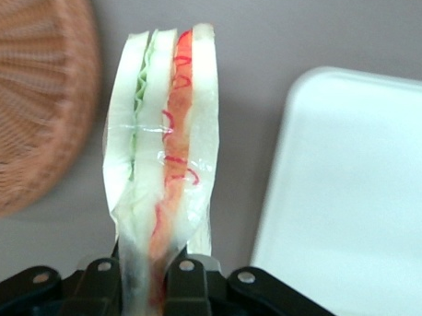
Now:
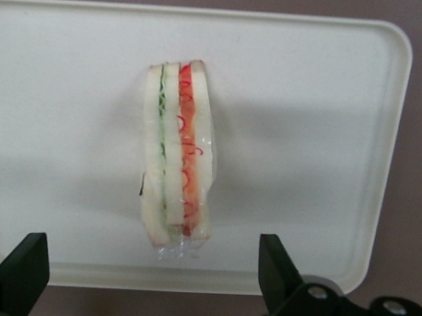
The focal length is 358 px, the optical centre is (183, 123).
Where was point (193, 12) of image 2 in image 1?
out of view
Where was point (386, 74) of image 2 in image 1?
out of view
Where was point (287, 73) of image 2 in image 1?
out of view
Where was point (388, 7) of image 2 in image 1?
out of view
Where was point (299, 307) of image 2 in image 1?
on the gripper
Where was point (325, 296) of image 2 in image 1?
on the gripper
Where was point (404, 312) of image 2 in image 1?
on the gripper
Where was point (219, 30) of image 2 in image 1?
out of view
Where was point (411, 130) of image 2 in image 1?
out of view
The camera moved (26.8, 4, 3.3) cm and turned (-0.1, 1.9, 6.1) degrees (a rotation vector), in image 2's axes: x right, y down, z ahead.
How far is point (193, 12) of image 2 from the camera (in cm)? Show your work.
Same point in image 1: out of view, so can't triangulate
Depth ≈ 29.5 cm
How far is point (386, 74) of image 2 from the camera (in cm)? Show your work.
Same point in image 1: out of view, so can't triangulate
Depth ≈ 30.7 cm
